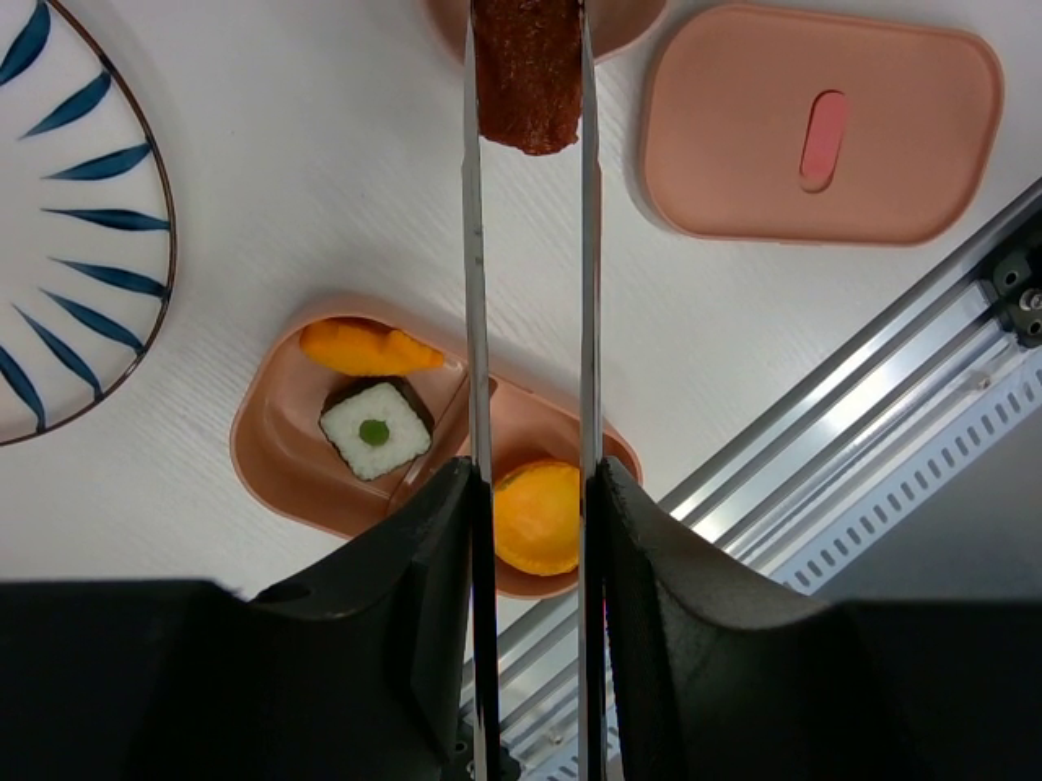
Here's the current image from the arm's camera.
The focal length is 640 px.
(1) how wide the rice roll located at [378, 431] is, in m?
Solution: 0.044
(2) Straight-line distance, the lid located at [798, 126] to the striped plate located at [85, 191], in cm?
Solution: 31.4
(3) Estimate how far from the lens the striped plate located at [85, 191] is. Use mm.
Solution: 250
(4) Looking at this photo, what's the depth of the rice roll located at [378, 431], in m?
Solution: 0.294
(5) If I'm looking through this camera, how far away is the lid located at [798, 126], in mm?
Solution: 302
